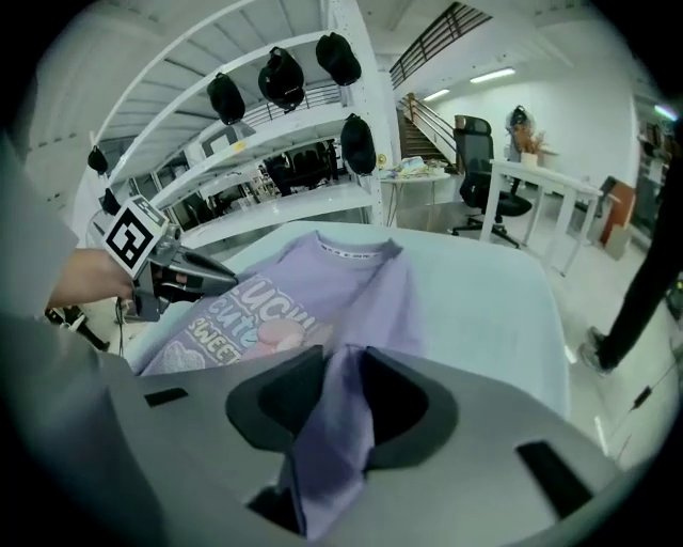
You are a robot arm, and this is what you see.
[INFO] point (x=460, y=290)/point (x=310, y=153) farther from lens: Point (x=310, y=153).
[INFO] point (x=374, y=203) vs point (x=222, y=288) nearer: Point (x=222, y=288).
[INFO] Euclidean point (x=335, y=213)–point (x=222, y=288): 135.0cm.
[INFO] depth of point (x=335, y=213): 143.0cm.
